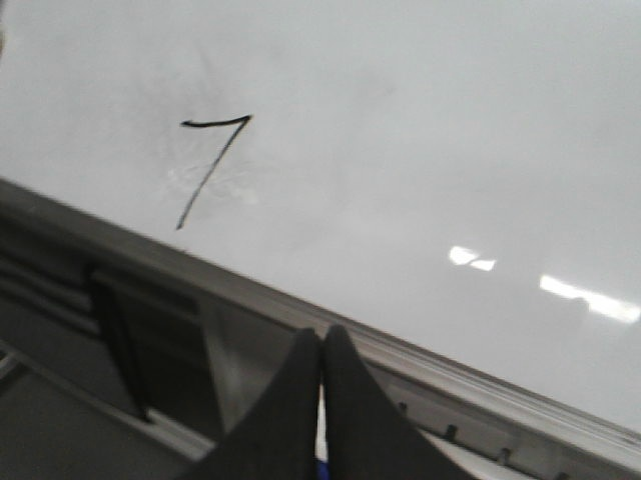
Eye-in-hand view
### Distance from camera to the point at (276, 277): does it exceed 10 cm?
yes

